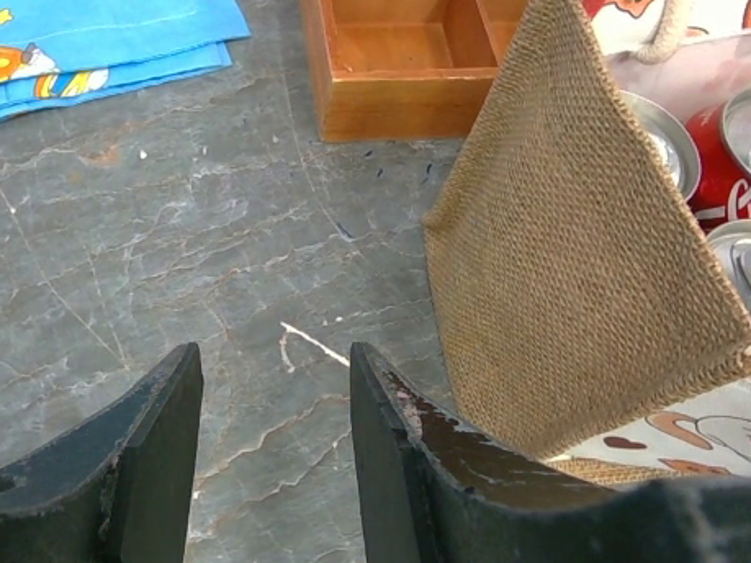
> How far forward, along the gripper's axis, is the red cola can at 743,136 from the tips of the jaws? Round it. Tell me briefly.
4 inches along the approach axis.
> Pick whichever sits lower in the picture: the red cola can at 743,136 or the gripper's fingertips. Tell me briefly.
The gripper's fingertips are lower in the picture.
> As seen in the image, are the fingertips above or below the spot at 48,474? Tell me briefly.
In the image, the fingertips are above the spot at 48,474.
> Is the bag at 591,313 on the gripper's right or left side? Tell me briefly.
From what I can see, right.
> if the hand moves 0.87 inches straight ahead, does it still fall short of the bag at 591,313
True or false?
True
